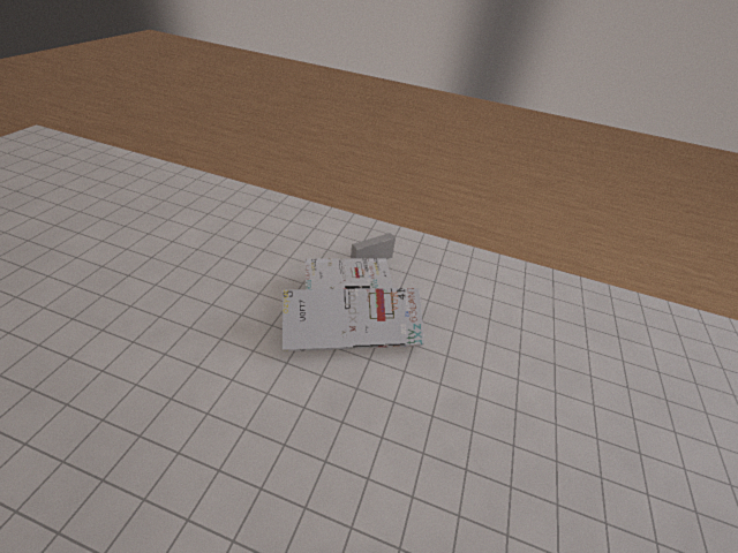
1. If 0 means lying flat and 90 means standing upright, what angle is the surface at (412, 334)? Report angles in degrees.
32
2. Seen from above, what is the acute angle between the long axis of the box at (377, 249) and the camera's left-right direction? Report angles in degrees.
33
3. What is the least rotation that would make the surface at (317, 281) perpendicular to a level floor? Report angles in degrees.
90
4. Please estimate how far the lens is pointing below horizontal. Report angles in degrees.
41
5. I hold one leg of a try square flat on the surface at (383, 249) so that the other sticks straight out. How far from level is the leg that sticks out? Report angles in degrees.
0
